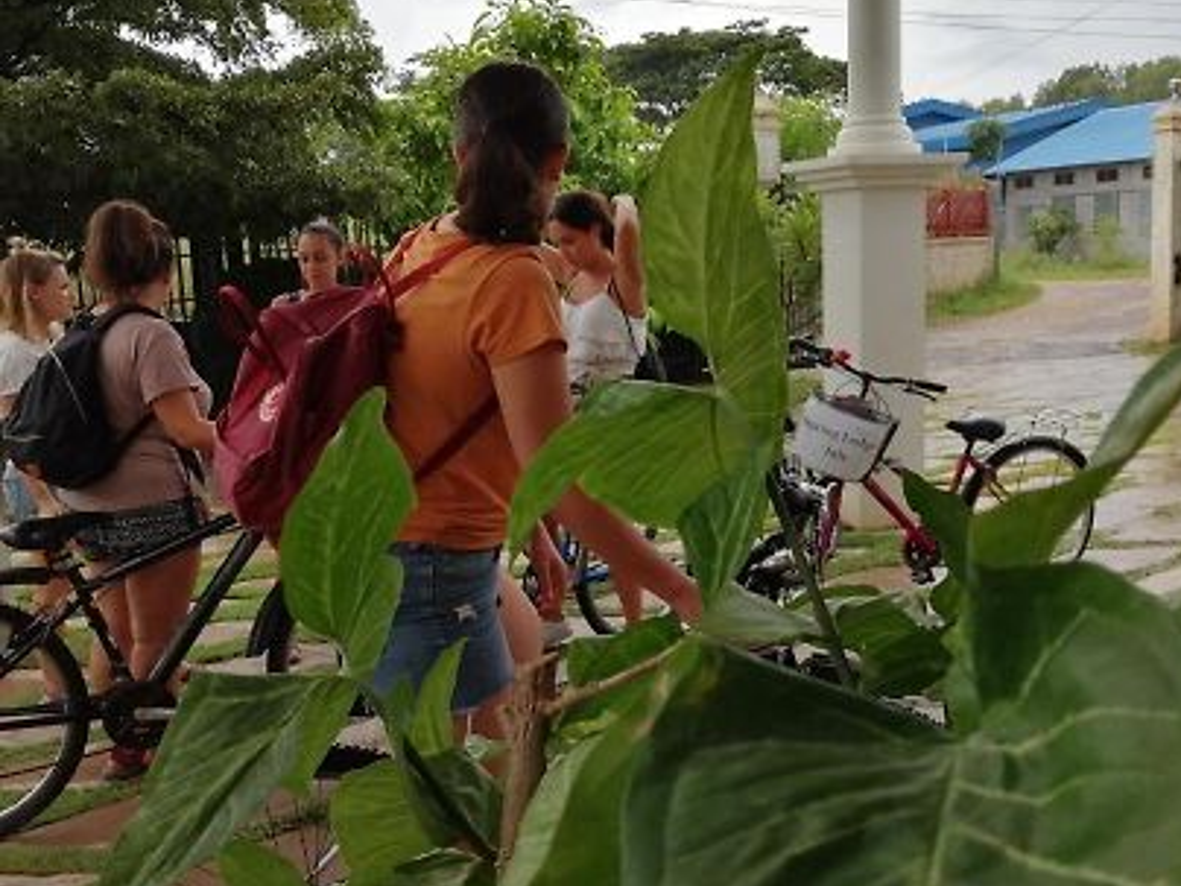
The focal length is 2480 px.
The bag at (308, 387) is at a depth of 3.71 m.
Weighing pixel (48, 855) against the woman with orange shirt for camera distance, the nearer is the woman with orange shirt.
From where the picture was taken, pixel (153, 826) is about 2.00 m away.
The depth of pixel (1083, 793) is 1.75 m.
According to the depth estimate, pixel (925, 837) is 1.76 m from the camera.
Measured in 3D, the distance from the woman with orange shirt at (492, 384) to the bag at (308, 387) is 0.28 m.
